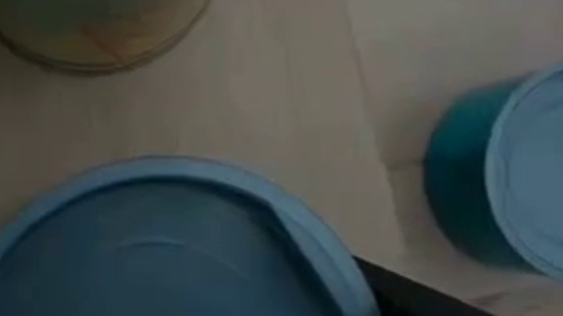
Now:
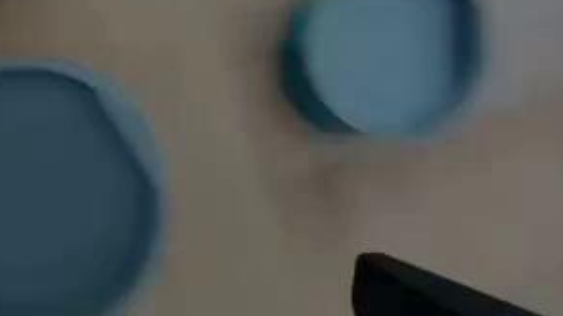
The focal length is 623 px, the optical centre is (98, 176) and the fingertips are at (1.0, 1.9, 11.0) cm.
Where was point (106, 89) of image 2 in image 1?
[289, 212]
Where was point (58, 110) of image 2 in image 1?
[222, 235]
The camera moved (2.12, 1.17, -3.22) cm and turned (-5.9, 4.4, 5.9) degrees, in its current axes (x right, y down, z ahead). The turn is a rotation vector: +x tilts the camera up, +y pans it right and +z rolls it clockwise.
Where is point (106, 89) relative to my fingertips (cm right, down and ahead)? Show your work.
Same point in image 1: (289, 212)
Lens distortion: small
Corrected for the turn = (289, 212) rotated by (5.9, -4.4, -5.9) degrees = (237, 131)
Shift in x = 237 - 106 = 131 px
Pixels from centre = 237 - 98 = 139 px
Depth = (focal length * move right - pixels from centre * move ahead) / shift = (623 * 2.12 - 139 * (-3.22)) / 131 = (1320.76 - (-447.58)) / 131 = 1768.34 / 131 = 13.5 cm
Right of the camera = (x - centre x) * depth / focal length = (106 - 98) * 13.5 / 623 = 0.2 cm
Down from the camera = (y - centre y) * depth / focal length = (89 - 176) * 13.5 / 623 = -1.9 cm
From the fingertips = (right, down, depth) - fingertips = (0.2, -1.9, 13.5) - (1.0, 1.9, 11.0) = (-0.8, -3.8, 2.5) cm
Would closing now pinch that exact spot? no
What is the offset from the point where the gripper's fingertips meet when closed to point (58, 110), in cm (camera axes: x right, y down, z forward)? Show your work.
Same point in image 1: (222, 235)
Lens distortion: small
Corrected for the turn = (222, 235) rotated by (5.9, -4.4, -5.9) degrees = (175, 160)
Shift in x = 175 - 58 = 117 px
Pixels from centre = 175 - 98 = 77 px
Depth = (focal length * move right - pixels from centre * move ahead) / shift = (623 * 2.12 - 77 * (-3.22)) / 117 = (1320.76 - (-247.94)) / 117 = 1568.7 / 117 = 13.4 cm
Right of the camera = (x - centre x) * depth / focal length = (58 - 98) * 13.4 / 623 = -0.9 cm
Down from the camera = (y - centre y) * depth / focal length = (110 - 176) * 13.4 / 623 = -1.4 cm
From the fingertips = (right, down, depth) - fingertips = (-0.9, -1.4, 13.4) - (1.0, 1.9, 11.0) = (-1.9, -3.3, 2.4) cm
Would closing now pinch that exact spot? no
